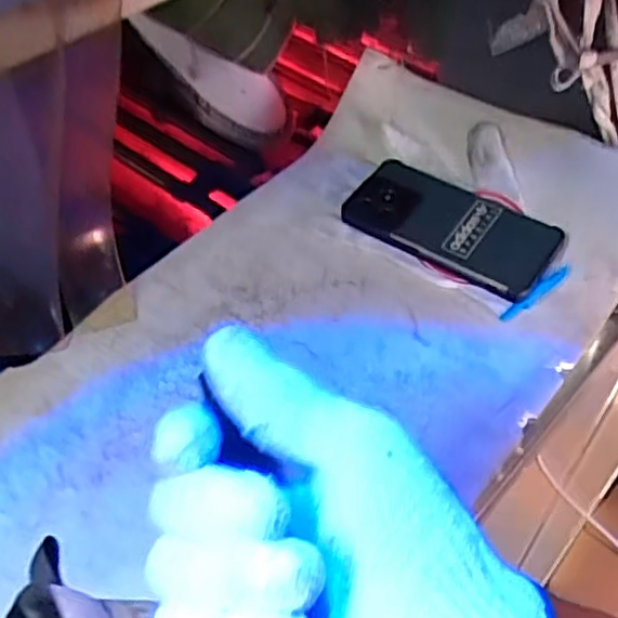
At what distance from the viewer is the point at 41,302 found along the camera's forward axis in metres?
0.510

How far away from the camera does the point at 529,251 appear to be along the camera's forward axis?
1.863 ft

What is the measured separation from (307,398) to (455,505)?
0.060m

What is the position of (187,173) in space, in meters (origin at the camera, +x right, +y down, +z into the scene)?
(-0.119, -0.132, 0.752)

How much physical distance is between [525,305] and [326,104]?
1.291 feet

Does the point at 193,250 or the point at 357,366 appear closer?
the point at 357,366

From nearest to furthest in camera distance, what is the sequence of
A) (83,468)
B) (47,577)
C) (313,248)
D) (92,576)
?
(47,577)
(92,576)
(83,468)
(313,248)

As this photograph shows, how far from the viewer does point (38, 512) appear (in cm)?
44.2

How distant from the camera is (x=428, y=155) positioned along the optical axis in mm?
646

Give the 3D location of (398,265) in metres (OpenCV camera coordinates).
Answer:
(0.071, -0.034, 0.585)

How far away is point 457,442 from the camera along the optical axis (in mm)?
485

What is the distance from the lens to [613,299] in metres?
0.567

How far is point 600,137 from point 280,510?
438 millimetres

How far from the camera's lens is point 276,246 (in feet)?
1.958

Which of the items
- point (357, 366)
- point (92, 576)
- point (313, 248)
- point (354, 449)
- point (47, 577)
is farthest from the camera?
point (313, 248)

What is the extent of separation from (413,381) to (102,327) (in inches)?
8.80

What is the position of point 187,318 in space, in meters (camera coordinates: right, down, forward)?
(-0.089, 0.008, 0.554)

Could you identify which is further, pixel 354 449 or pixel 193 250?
pixel 193 250

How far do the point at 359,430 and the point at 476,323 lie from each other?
32.7 cm

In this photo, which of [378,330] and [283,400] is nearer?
[283,400]

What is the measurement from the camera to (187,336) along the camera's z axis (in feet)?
1.782

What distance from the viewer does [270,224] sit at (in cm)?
61.5

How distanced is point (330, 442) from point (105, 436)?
0.279 m
